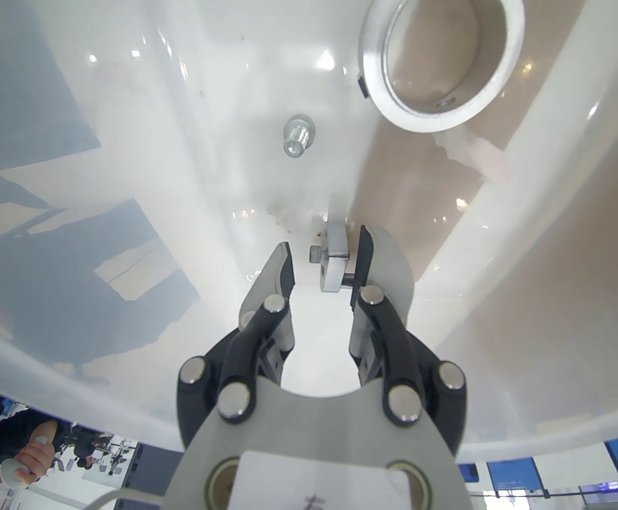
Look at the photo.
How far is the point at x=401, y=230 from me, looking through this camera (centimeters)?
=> 13.7 cm
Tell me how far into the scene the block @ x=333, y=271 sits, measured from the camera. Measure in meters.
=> 0.120 m
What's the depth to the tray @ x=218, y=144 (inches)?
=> 4.0 in
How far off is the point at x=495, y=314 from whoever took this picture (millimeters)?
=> 168 mm
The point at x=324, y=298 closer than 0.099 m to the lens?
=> No
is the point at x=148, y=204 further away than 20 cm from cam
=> No
